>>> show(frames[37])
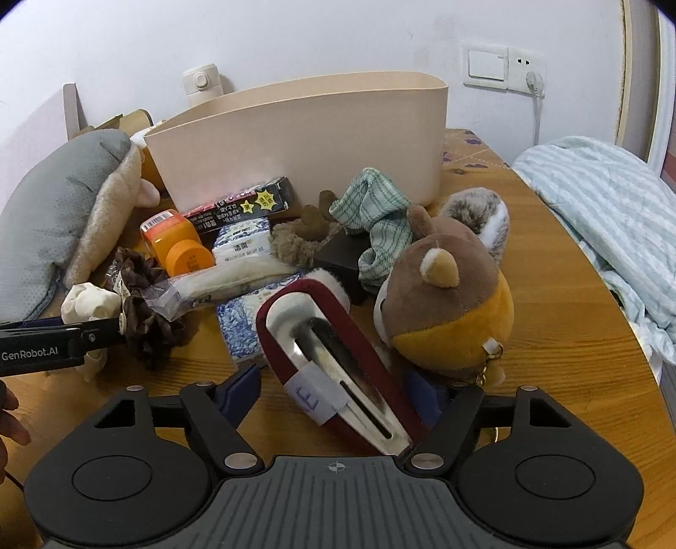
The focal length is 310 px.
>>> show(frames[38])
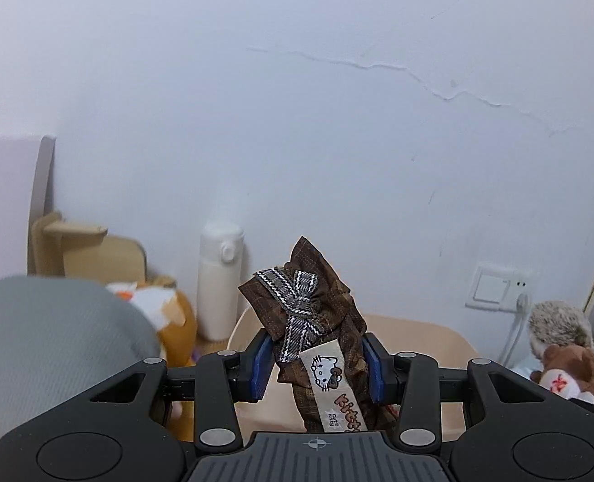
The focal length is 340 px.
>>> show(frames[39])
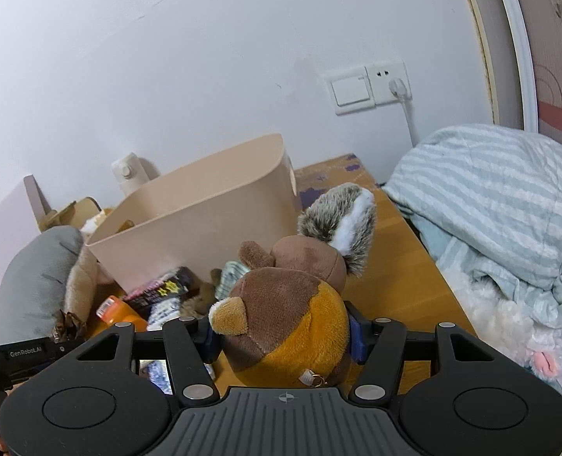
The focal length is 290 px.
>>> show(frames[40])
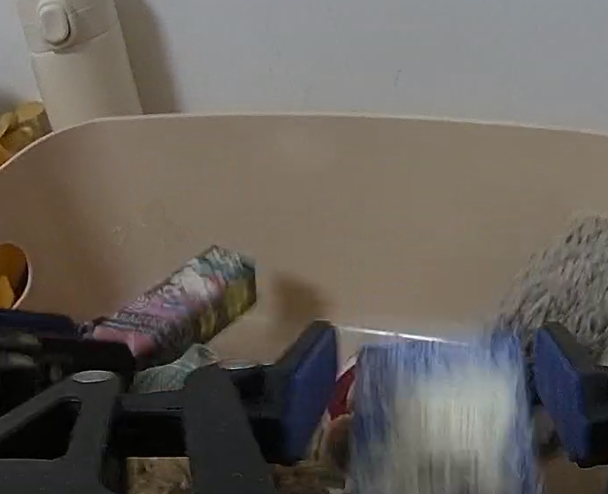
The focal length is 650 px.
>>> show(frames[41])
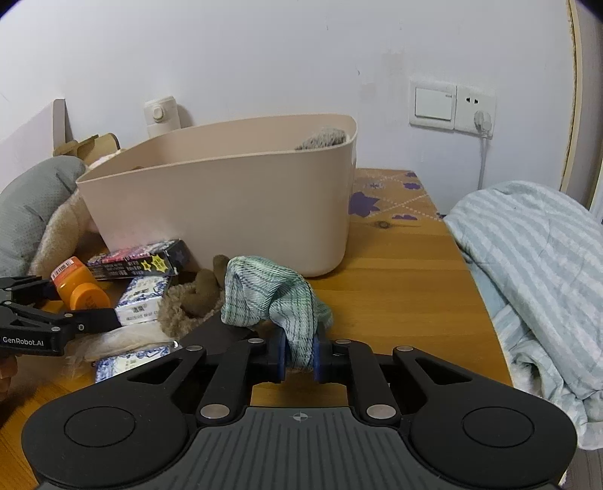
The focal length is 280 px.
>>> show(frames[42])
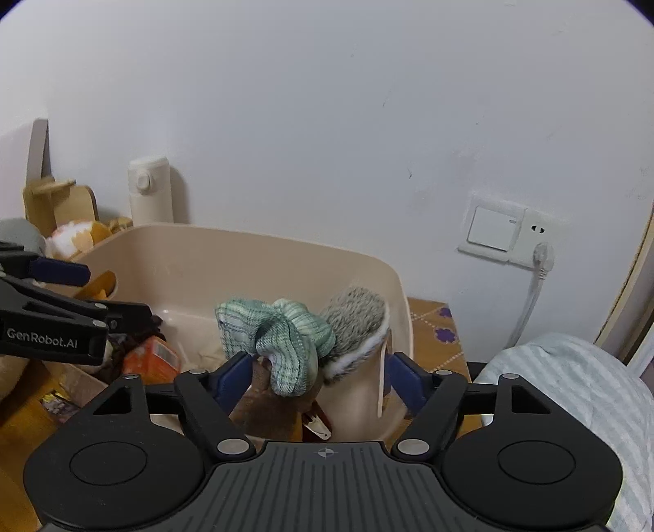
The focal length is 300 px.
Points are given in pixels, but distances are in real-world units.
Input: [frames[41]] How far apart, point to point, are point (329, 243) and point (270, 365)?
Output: 14.8 cm
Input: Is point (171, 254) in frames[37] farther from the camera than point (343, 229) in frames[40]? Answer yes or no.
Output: No
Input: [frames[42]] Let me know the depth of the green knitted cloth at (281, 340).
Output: 16.1 cm
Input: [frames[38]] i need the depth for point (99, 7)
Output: 39.9 cm
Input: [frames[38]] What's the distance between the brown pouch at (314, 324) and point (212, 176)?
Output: 41.5 cm
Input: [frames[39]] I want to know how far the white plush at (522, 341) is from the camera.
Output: 21.2 cm
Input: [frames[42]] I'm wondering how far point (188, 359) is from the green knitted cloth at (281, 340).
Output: 18.7 cm
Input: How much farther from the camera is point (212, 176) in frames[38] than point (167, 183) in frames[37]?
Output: 23.1 cm
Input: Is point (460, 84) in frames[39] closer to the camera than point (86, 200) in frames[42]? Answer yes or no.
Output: No
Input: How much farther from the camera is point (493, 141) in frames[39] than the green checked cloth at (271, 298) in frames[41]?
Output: 20.3 cm
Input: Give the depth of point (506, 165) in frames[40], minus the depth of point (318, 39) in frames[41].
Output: -10.4 cm
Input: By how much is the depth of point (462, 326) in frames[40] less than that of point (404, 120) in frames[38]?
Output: 17.3 cm
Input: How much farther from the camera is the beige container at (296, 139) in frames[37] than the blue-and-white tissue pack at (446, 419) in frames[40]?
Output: 10.8 cm
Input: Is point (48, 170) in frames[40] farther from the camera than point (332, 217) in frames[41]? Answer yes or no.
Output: Yes
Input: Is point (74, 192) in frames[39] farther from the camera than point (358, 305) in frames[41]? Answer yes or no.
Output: Yes
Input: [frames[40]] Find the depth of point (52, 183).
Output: 32.0 cm
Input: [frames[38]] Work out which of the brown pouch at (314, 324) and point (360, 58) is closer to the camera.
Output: The brown pouch at (314, 324)
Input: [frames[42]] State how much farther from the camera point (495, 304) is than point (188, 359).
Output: 14.4 cm
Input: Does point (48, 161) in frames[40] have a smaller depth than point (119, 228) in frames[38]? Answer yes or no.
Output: Yes
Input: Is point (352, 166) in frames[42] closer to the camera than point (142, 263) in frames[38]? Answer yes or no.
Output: Yes
